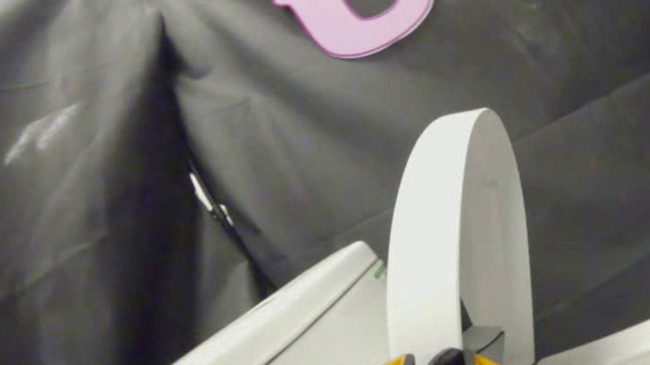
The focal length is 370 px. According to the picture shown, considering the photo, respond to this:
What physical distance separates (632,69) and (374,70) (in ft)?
1.602

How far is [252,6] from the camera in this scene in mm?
738

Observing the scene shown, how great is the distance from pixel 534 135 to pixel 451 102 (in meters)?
0.162

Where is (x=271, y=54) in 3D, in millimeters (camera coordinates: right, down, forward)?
(-125, -297, 727)

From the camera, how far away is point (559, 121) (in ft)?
1.799

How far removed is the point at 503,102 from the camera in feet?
1.908

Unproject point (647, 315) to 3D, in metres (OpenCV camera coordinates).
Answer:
(0.617, 0.304, 0.487)

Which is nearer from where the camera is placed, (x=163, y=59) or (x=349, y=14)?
(x=349, y=14)

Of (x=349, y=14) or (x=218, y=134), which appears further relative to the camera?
(x=218, y=134)

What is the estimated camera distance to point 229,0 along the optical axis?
75.6cm

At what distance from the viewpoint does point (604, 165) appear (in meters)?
0.522

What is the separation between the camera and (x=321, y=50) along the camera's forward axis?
694 millimetres

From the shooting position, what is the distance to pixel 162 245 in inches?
23.19

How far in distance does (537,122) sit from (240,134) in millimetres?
565

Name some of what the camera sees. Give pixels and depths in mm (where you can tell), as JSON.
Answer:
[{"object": "tank", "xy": [299, 318], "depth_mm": 328}, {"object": "white toilet lid", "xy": [454, 221]}]

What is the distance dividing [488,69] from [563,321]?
1.856 ft

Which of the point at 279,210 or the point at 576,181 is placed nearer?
the point at 576,181

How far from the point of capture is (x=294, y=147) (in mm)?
715
